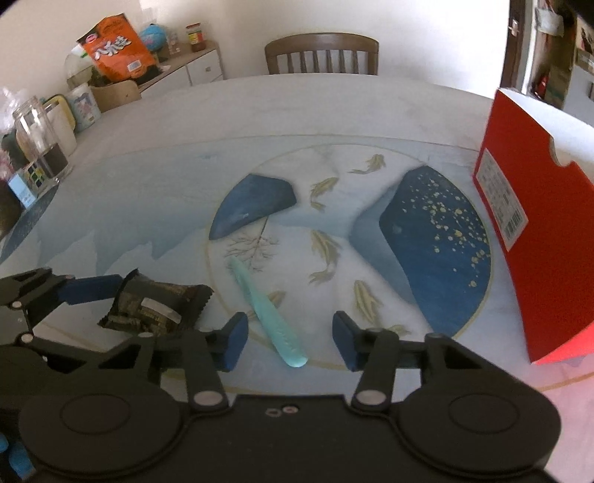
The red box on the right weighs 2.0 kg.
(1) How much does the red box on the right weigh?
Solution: 2.0 kg
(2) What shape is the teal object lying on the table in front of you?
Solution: Long and thin
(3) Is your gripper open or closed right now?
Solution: Open
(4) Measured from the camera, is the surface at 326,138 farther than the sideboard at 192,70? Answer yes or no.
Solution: no
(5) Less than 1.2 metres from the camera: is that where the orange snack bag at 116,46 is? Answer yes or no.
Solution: yes
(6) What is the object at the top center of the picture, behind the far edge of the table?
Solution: It is a wooden chair with a slatted back.
